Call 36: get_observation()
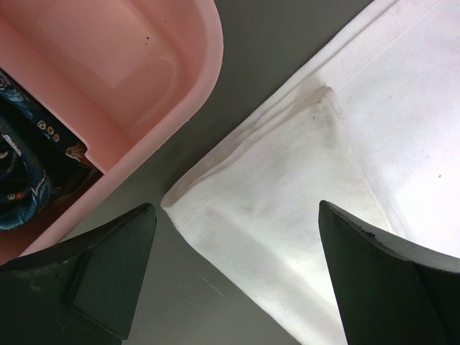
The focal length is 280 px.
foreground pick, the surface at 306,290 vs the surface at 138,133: the surface at 138,133
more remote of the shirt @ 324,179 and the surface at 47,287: the shirt @ 324,179
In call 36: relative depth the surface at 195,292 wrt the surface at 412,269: 0.13 m
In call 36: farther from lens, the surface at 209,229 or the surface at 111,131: the surface at 209,229
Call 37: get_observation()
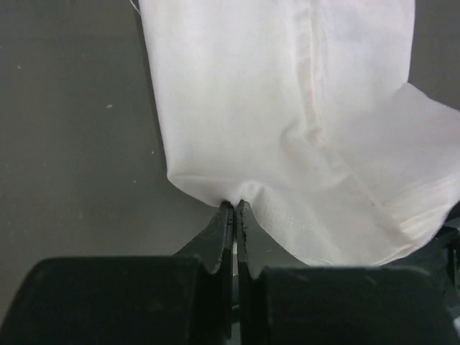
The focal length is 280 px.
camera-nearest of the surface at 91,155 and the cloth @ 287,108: the surface at 91,155
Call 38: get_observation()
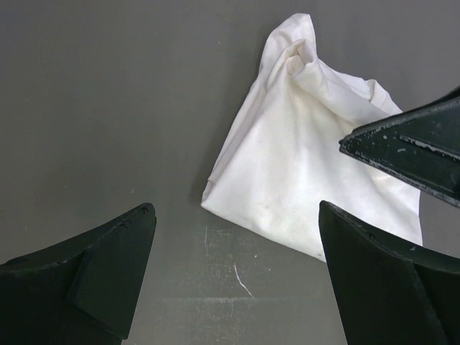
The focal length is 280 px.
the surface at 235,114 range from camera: 0.29 m
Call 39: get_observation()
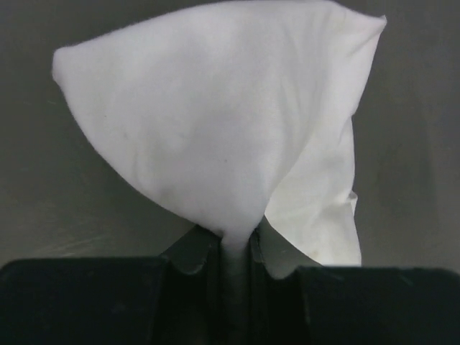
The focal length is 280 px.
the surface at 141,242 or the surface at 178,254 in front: the surface at 178,254
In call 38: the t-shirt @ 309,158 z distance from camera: 0.26 m
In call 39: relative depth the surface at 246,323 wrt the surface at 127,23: -0.11 m
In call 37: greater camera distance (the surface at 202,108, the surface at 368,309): the surface at 202,108
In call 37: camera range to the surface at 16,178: 0.17 m
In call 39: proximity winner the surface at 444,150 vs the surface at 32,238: the surface at 32,238
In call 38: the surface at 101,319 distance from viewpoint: 0.09 m
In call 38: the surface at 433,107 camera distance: 0.16 m
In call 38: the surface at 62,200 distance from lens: 0.22 m
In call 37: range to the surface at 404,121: 0.26 m
